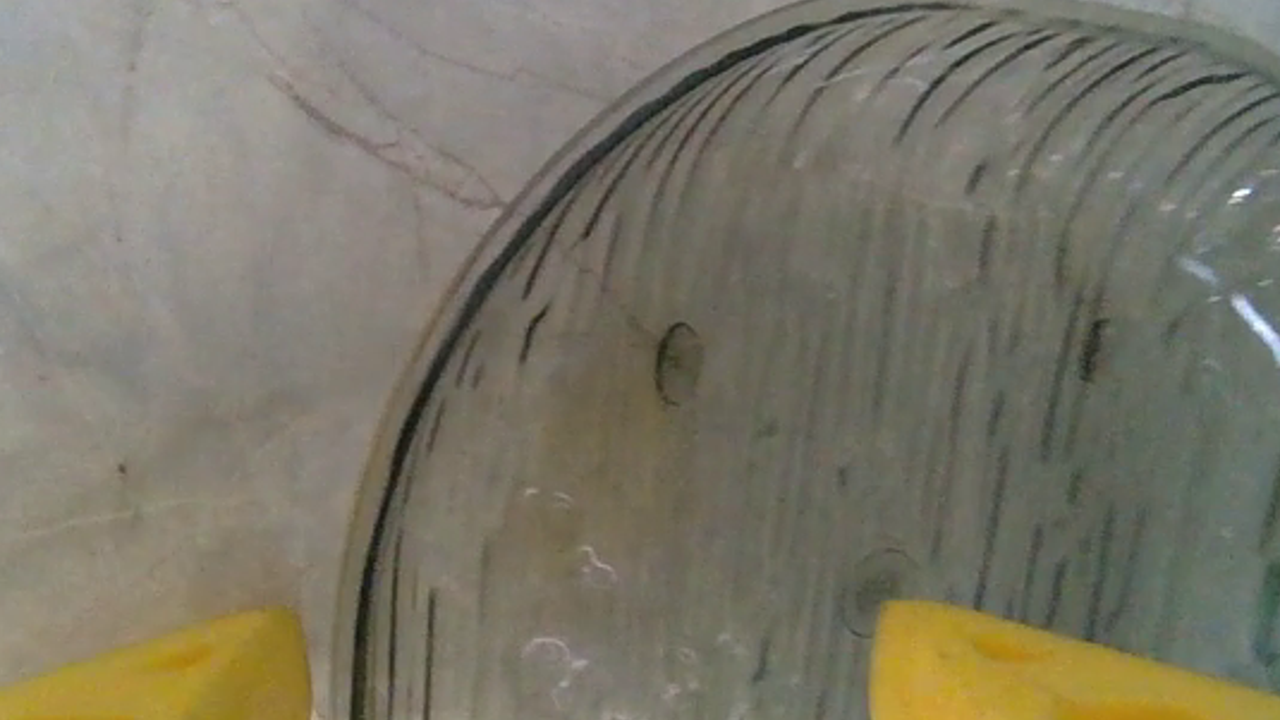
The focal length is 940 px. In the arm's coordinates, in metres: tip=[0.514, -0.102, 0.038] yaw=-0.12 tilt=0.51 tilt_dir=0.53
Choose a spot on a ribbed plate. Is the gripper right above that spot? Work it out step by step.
Ribbed plate: pixel (857, 367)
Where the gripper would land: (541, 599)
Gap right in the image ≈ 0.041 m
Gap up in the image ≈ 0.023 m
Image right, in the arm's axes = (cos(yaw), sin(yaw)) = (cos(-0.12), sin(-0.12)) = (0.993, -0.120)
Image up, in the arm's axes = (-sin(yaw), cos(yaw)) = (0.120, 0.993)
Move = gap right × image right + gap up × image up = 0.041 × (0.993, -0.120) + 0.023 × (0.120, 0.993) = (0.043, 0.018) m
Goal = tip + move = (0.514, -0.102) + (0.043, 0.018) = (0.557, -0.084) m
Length of the move = √(0.043² + 0.018²) = 0.047 m
Lined up (within 0.02 m)? 0.047 ≥ 0.02, so no
